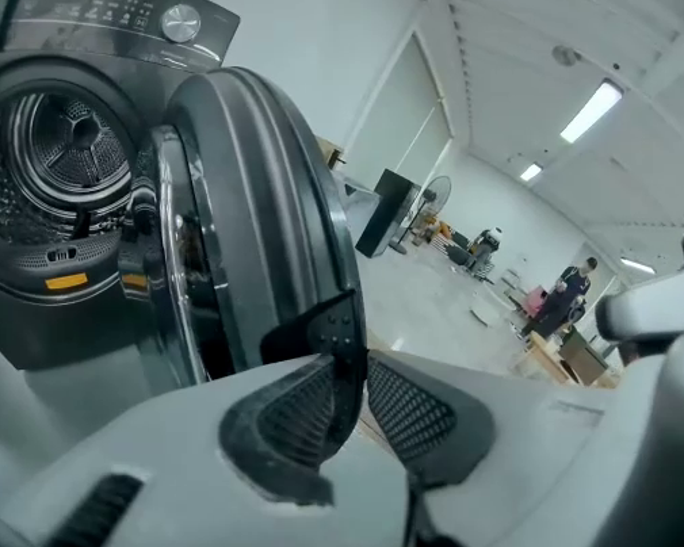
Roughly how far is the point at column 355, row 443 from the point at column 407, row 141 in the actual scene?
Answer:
Approximately 3.26 m.
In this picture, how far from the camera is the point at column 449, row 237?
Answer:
Its depth is about 4.73 m.
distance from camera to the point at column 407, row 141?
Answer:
2.52 m or so.
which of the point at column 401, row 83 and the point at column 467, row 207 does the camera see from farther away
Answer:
The point at column 467, row 207, I'd say.
